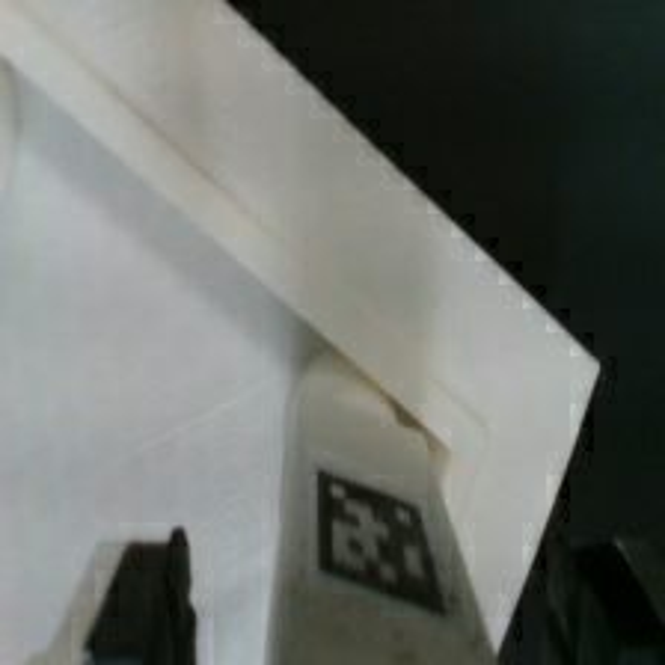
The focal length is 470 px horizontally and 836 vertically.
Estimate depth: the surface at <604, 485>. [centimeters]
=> 14.9 centimetres.
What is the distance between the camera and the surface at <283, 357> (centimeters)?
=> 13.7 centimetres.
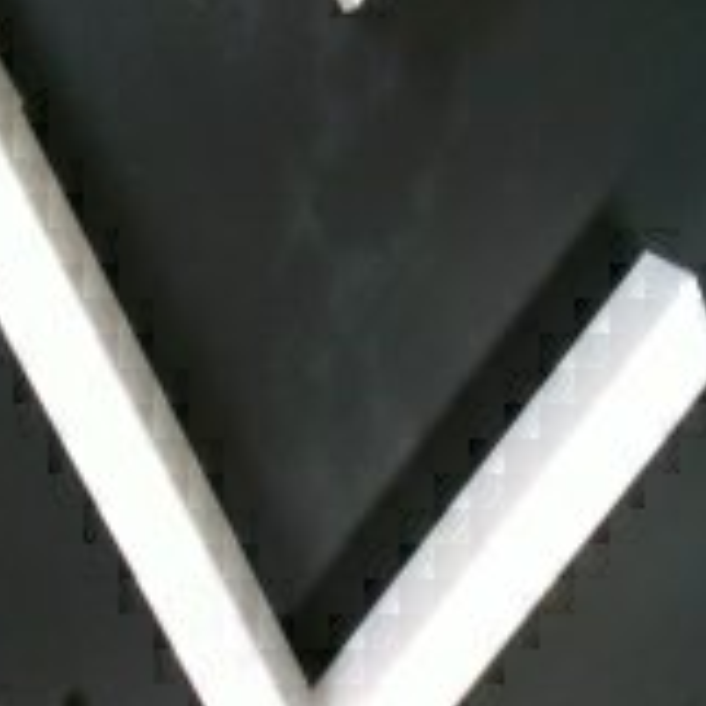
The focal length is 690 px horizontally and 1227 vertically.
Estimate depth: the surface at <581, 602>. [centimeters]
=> 26.5 centimetres.
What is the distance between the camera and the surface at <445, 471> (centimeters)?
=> 24.9 centimetres.
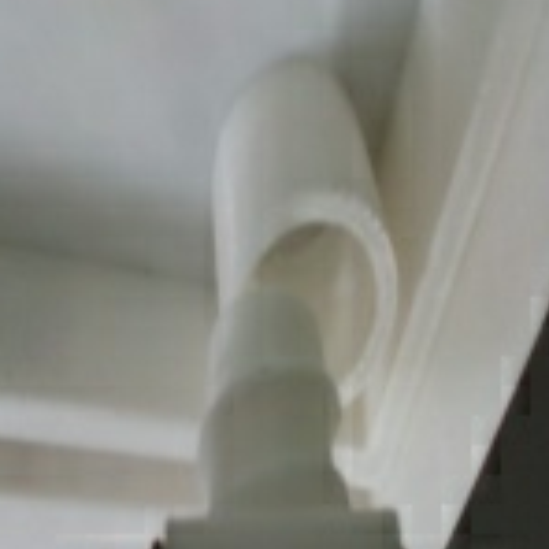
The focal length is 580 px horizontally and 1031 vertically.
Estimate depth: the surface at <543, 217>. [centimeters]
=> 10.8 centimetres.
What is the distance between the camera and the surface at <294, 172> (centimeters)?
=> 10.4 centimetres.
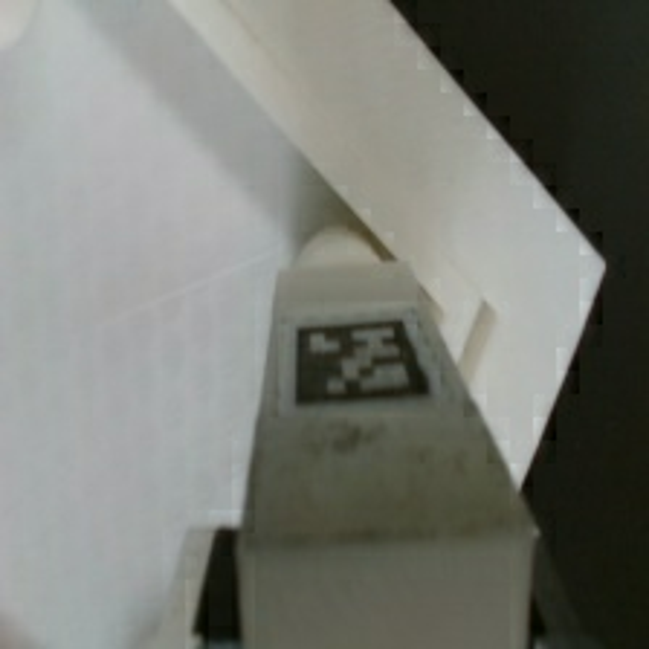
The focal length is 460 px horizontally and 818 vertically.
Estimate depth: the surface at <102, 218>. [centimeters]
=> 13.5 centimetres.
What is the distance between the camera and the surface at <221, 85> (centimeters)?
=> 13.1 centimetres.
